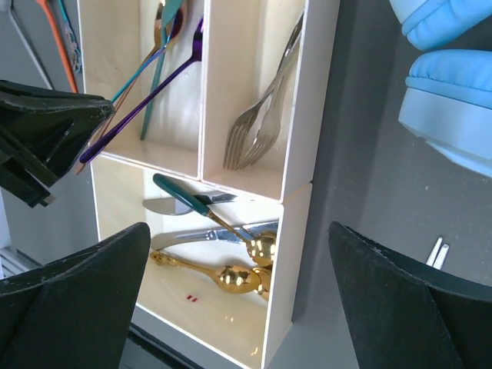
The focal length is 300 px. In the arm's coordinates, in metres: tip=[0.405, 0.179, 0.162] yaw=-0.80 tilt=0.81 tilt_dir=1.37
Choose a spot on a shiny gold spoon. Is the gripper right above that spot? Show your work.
Shiny gold spoon: at (233, 278)
Where the gripper would land: (321, 179)
Gap right in the image ≈ -0.089 m
Gap up in the image ≈ -0.121 m
Image right, in the arm's axes = (cos(yaw), sin(yaw)) = (cos(-0.80), sin(-0.80)) = (0.697, -0.717)
Image up, in the arm's axes = (-sin(yaw), cos(yaw)) = (0.717, 0.697)
Move = gap right × image right + gap up × image up = -0.089 × (0.697, -0.717) + (-0.121) × (0.717, 0.697) = (-0.149, -0.021) m
Target = tip + move = (0.405, 0.179) + (-0.149, -0.021) = (0.256, 0.158) m
Distance to move = √((-0.149)² + (-0.021)²) = 0.150 m
Lined up (within 0.02 m)? 0.150 ≥ 0.02, so no
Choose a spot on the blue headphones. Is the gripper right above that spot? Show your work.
Blue headphones: at (447, 107)
Where the gripper would land: (321, 179)
Gap right in the image ≈ 0.083 m
Gap up in the image ≈ 0.059 m
Image right, in the arm's axes = (cos(yaw), sin(yaw)) = (cos(-0.80), sin(-0.80)) = (0.697, -0.717)
Image up, in the arm's axes = (-sin(yaw), cos(yaw)) = (0.717, 0.697)
Move = gap right × image right + gap up × image up = 0.083 × (0.697, -0.717) + 0.059 × (0.717, 0.697) = (0.100, -0.018) m
Target = tip + move = (0.405, 0.179) + (0.100, -0.018) = (0.505, 0.161) m
Distance to move = √(0.100² + (-0.018)²) = 0.102 m
Lined up (within 0.02 m)? 0.102 ≥ 0.02, so no
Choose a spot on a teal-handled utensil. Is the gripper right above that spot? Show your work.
Teal-handled utensil: at (166, 184)
Where the gripper would land: (321, 179)
Gap right in the image ≈ -0.175 m
Gap up in the image ≈ -0.022 m
Image right, in the arm's axes = (cos(yaw), sin(yaw)) = (cos(-0.80), sin(-0.80)) = (0.697, -0.717)
Image up, in the arm's axes = (-sin(yaw), cos(yaw)) = (0.717, 0.697)
Move = gap right × image right + gap up × image up = -0.175 × (0.697, -0.717) + (-0.022) × (0.717, 0.697) = (-0.138, 0.110) m
Target = tip + move = (0.405, 0.179) + (-0.138, 0.110) = (0.267, 0.289) m
Distance to move = √((-0.138)² + 0.110²) = 0.176 m
Lined up (within 0.02 m)? 0.176 ≥ 0.02, so no
